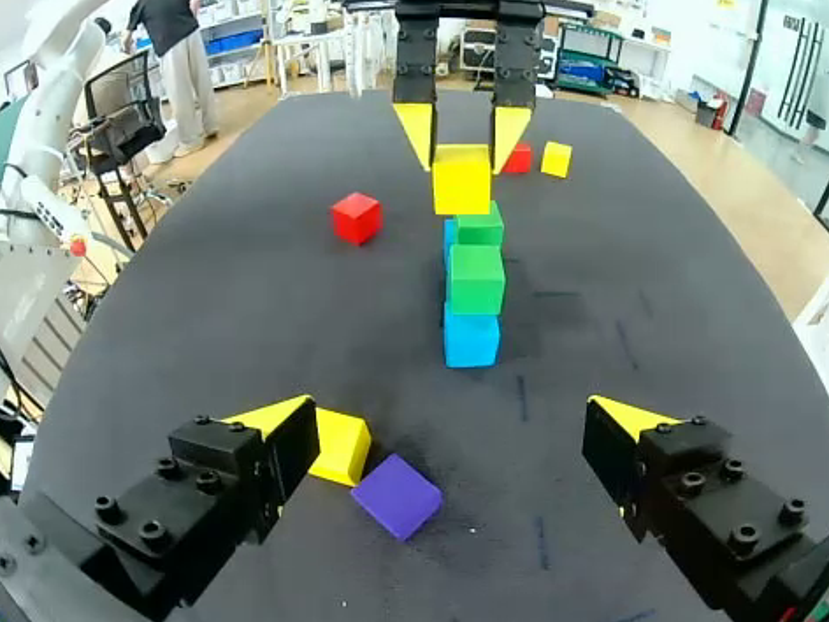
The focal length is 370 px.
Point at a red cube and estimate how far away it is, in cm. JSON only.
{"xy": [357, 215], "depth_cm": 29.0}
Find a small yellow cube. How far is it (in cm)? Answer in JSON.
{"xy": [345, 438], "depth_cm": 15.7}
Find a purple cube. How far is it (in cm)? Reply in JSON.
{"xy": [401, 499], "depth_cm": 13.9}
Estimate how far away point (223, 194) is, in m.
0.364
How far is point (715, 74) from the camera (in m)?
3.398
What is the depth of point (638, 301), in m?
0.277
